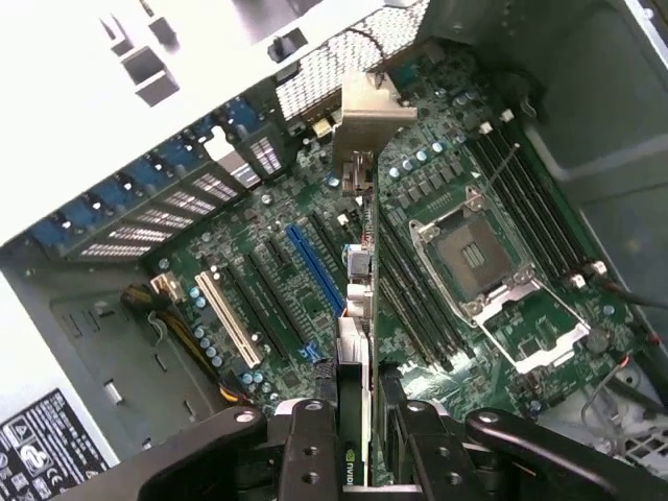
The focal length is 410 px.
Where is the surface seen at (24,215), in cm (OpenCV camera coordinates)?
(-14.5, -1.9, 19.1)

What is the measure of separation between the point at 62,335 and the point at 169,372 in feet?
0.30

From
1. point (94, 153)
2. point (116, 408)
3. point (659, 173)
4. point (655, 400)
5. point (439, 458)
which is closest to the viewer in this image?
point (439, 458)

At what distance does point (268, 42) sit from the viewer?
0.19 metres

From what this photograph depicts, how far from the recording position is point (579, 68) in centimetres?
25.3

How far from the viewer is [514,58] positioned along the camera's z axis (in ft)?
1.00

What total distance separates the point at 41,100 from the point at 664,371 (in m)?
0.59

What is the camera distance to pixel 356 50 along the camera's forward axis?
0.26 m

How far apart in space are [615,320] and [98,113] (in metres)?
0.48

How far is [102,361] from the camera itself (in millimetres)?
227

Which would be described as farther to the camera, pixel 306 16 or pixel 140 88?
pixel 140 88

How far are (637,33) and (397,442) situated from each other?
22.5 centimetres

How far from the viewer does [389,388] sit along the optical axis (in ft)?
0.43

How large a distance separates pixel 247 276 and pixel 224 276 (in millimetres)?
19

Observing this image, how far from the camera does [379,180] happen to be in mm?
342

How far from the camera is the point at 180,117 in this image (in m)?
0.19

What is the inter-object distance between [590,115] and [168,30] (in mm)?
335

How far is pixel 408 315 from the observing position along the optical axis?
0.34 m

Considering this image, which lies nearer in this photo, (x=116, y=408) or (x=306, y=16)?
(x=306, y=16)

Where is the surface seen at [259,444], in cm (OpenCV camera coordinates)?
(-1.7, 4.5, 9.7)

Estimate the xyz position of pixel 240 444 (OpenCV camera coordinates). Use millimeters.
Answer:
(-21, 43, 93)

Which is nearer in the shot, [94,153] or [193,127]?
[94,153]

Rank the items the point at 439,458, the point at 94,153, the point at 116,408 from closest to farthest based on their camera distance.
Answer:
the point at 439,458 → the point at 94,153 → the point at 116,408
